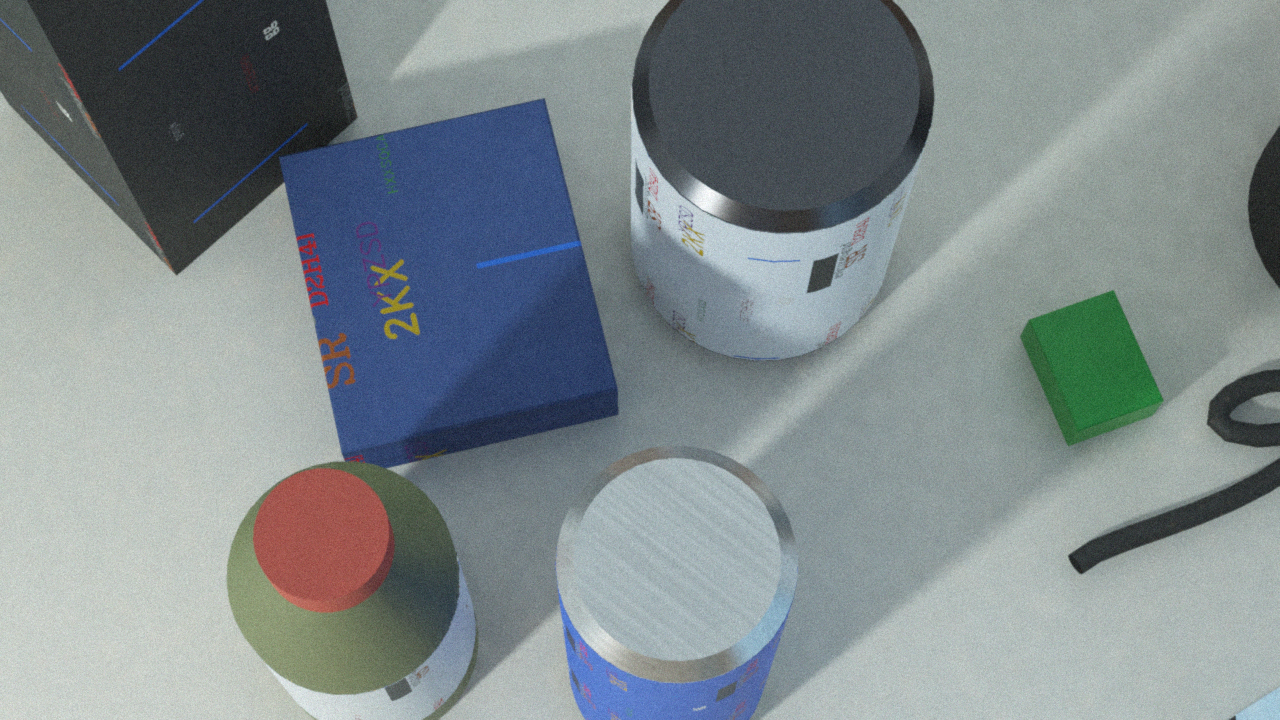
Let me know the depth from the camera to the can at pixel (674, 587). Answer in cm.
50.4
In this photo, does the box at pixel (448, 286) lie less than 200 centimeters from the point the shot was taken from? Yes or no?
yes
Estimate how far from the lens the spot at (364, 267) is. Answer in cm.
64.1
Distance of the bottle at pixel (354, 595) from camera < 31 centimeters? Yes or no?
no
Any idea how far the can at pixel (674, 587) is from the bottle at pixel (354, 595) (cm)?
7.1
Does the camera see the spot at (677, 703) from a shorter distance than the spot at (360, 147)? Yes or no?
yes
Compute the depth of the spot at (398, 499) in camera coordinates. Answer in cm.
54.4
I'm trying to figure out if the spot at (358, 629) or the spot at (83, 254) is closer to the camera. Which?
spot at (358, 629)
